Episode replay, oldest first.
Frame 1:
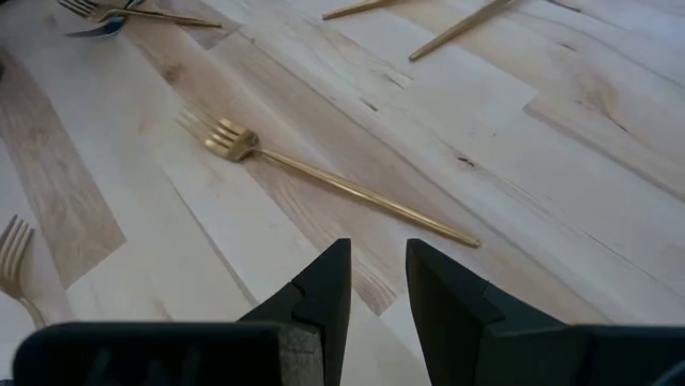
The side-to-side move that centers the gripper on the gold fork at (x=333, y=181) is 2 cm left.
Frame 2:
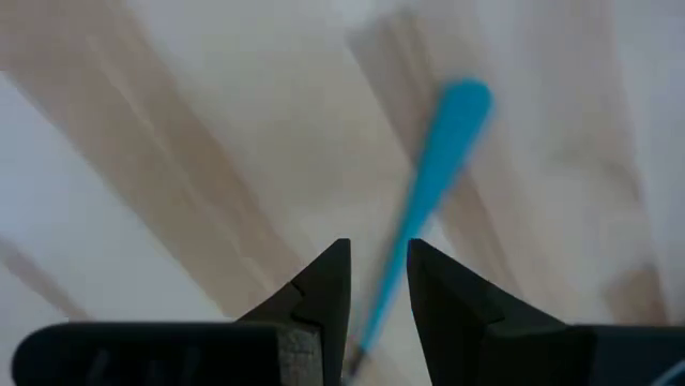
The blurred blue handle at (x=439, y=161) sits 5 cm from the gripper's fingertips.
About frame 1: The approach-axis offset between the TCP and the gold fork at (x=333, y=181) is 11 cm.
